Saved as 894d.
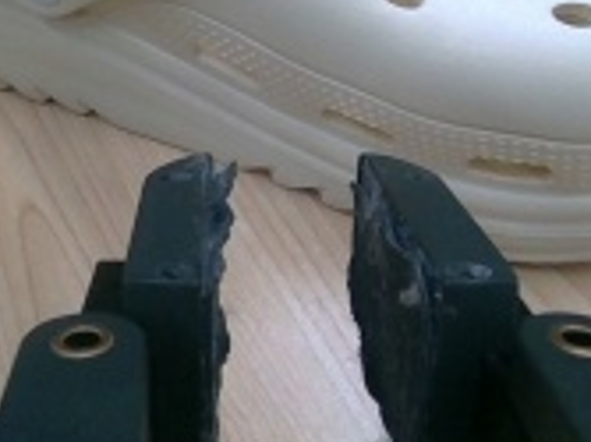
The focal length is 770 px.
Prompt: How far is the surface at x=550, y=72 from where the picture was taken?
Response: 0.162 meters.

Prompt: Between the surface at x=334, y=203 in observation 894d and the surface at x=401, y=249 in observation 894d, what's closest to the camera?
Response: The surface at x=401, y=249 in observation 894d.

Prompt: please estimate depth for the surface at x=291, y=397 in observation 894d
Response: 0.185 meters.

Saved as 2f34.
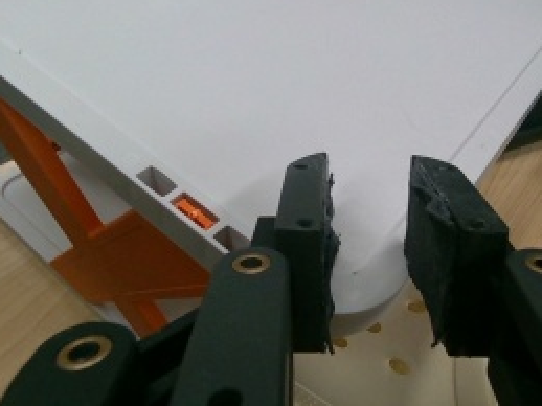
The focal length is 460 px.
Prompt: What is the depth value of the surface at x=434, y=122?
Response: 0.143 meters.

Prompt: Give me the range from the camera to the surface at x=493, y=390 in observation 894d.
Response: 0.075 meters.

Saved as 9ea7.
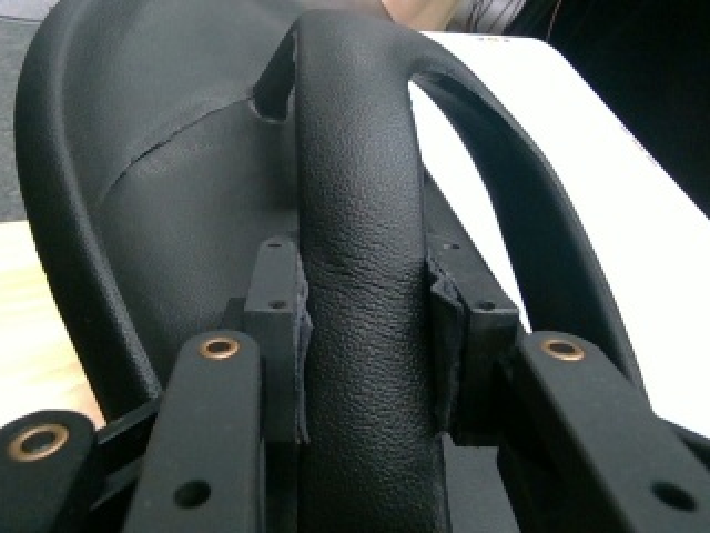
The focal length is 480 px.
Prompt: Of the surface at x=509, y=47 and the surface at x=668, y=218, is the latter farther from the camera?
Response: No.

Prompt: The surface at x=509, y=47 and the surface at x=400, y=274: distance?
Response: 0.322 meters.

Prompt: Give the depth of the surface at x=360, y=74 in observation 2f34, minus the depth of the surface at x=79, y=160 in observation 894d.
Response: -0.068 meters.

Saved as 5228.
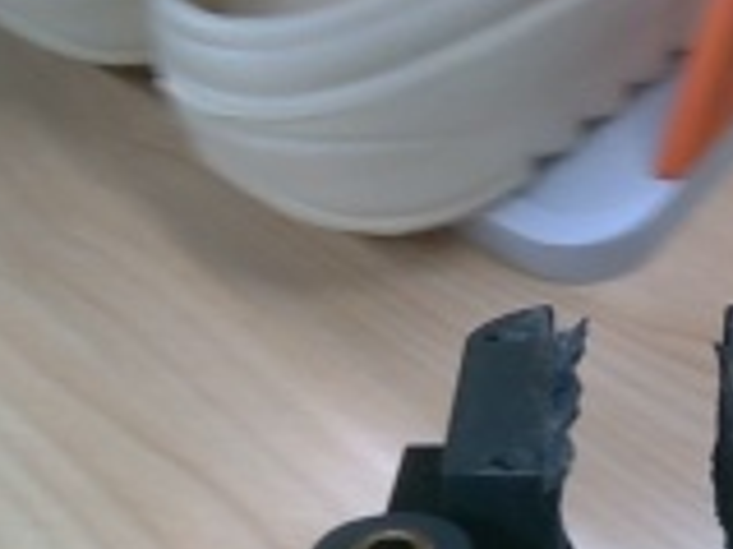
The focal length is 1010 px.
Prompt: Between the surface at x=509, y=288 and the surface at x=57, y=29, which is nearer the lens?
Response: The surface at x=509, y=288.

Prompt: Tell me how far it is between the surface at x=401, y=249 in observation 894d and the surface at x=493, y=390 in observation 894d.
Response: 0.016 meters.

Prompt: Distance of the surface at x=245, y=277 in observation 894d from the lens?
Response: 0.203 meters.

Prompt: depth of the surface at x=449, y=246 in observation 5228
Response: 0.240 meters.

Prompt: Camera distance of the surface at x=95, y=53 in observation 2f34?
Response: 0.152 meters.

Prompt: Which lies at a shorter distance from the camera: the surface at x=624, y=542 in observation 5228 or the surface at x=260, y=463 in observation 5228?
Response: The surface at x=624, y=542 in observation 5228.

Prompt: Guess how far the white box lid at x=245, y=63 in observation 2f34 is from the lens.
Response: 0.153 meters.

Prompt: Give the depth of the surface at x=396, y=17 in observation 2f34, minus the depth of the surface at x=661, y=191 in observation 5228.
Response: -0.032 meters.

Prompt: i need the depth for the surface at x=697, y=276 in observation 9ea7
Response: 0.276 meters.

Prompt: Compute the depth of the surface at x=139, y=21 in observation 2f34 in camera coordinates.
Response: 0.165 meters.

